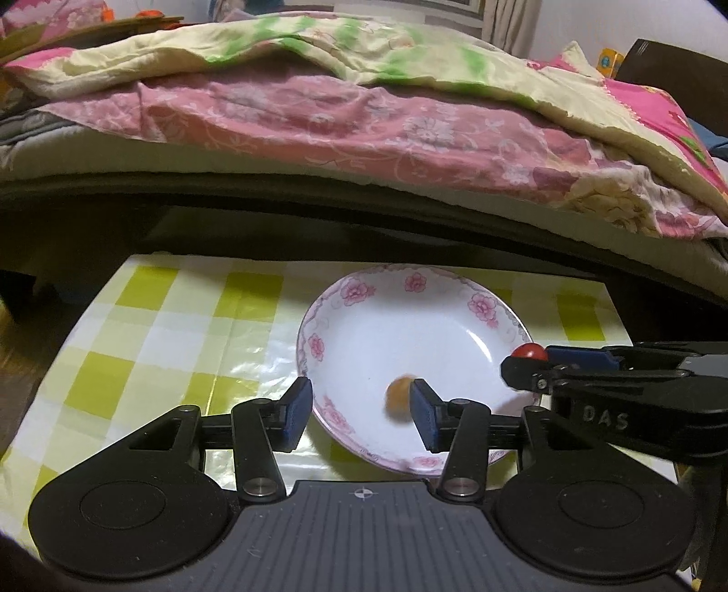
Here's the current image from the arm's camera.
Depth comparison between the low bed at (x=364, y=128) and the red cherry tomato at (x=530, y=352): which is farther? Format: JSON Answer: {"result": "low bed"}
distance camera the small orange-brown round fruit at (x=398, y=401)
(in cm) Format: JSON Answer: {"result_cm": 22.4}
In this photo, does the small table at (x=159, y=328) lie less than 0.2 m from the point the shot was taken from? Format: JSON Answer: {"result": false}
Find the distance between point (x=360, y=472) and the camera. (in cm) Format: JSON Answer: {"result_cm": 20.2}
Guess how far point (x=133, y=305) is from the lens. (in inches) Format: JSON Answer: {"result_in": 10.6}
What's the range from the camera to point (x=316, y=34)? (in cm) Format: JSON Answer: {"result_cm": 24.9}
